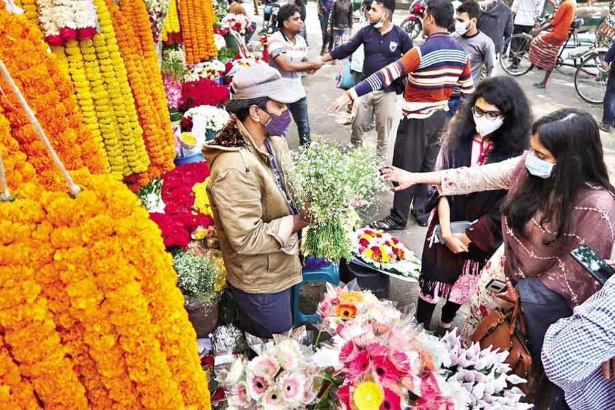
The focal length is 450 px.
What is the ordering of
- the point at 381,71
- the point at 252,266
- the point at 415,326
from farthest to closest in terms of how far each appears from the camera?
1. the point at 381,71
2. the point at 252,266
3. the point at 415,326

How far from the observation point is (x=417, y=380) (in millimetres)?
1509

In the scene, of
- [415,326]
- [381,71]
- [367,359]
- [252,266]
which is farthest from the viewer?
[381,71]

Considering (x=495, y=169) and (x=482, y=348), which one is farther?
(x=495, y=169)

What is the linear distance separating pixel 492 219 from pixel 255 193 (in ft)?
4.86

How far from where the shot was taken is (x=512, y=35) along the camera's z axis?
385 inches

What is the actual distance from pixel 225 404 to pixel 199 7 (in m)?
5.63

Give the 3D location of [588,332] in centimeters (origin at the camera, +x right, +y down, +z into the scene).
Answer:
(95, 43, 153)

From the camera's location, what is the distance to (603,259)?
6.01 feet

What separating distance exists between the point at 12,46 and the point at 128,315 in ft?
3.59

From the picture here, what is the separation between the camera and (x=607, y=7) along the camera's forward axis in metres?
13.0

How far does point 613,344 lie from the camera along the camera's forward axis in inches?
58.9

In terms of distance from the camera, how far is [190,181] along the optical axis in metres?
3.39

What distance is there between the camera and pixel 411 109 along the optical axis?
4.19 metres

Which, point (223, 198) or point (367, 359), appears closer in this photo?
point (367, 359)

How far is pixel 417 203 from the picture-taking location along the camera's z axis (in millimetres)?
4855

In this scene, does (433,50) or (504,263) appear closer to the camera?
(504,263)

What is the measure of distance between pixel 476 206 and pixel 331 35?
26.2ft

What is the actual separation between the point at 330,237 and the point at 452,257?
3.14 feet

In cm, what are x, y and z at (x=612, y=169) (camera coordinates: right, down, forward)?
(401, -47, 592)

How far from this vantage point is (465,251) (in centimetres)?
282

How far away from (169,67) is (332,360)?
4724 millimetres

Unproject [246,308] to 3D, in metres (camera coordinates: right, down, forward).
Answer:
(-0.33, 0.56, 2.45)
